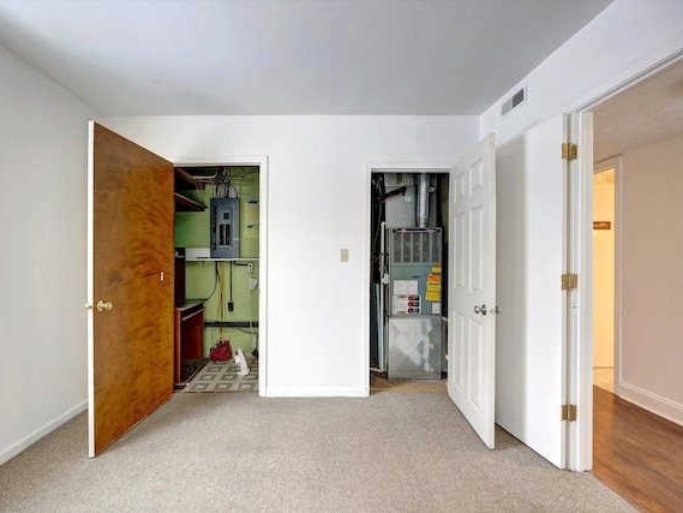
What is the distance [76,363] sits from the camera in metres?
2.14

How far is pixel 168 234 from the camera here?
2489 mm

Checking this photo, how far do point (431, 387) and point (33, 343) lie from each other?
3114 mm

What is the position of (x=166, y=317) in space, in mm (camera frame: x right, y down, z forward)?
(-1519, 530, 2453)

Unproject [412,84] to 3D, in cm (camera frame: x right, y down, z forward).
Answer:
(51, -124, 214)

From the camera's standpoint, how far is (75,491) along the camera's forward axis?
4.80 feet

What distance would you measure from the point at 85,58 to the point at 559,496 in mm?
3692

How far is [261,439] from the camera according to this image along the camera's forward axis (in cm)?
193

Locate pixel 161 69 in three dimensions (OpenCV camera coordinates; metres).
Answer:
(-1.20, -1.24, 1.89)

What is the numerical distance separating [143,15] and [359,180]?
5.68 ft

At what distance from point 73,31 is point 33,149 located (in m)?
0.82

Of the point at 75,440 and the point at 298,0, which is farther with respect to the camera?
the point at 75,440

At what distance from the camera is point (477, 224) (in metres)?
2.10

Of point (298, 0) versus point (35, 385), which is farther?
point (35, 385)

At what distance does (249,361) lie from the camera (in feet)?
10.9

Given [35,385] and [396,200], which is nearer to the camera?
[35,385]

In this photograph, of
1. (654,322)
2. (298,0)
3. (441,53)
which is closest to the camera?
(298,0)

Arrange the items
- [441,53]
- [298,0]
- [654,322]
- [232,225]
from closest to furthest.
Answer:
[298,0]
[441,53]
[654,322]
[232,225]

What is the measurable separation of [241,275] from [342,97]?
229 centimetres

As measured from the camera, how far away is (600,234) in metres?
3.48

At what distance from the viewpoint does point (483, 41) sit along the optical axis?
172cm

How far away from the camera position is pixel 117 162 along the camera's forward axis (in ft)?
6.22

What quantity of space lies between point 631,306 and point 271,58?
353 cm
